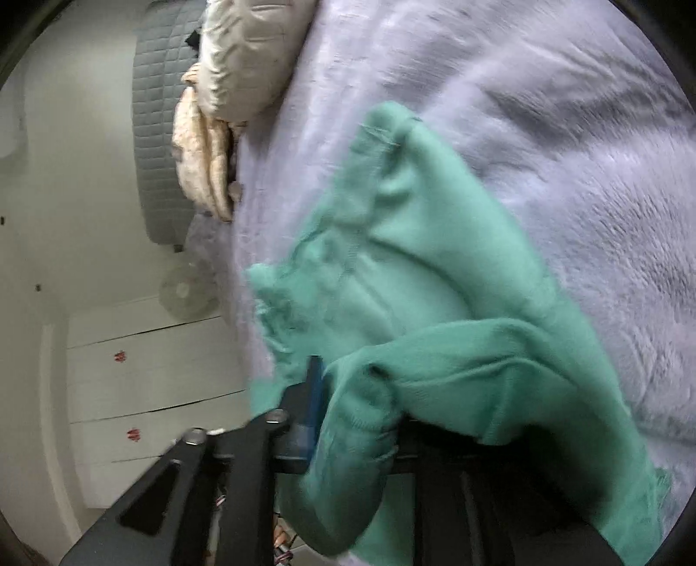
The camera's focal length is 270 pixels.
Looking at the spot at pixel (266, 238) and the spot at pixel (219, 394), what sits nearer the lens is the spot at pixel (266, 238).
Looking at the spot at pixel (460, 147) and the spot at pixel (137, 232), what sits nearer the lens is the spot at pixel (460, 147).
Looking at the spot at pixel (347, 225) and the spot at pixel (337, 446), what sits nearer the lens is the spot at pixel (337, 446).
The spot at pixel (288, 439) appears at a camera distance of 0.073 metres.
